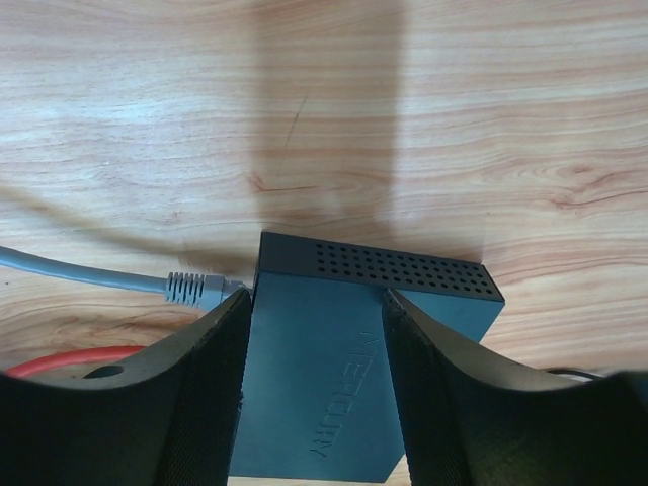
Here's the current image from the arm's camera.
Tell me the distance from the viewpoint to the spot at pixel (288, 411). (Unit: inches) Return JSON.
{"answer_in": 7.6}
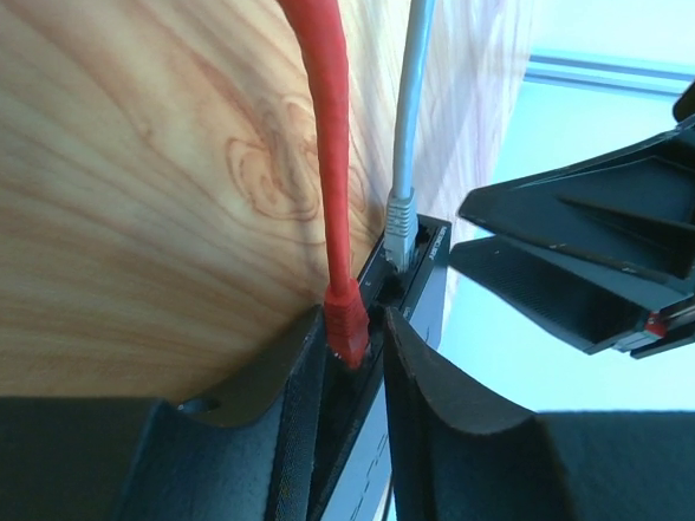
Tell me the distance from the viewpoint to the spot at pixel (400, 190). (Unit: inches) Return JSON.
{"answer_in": 6.0}
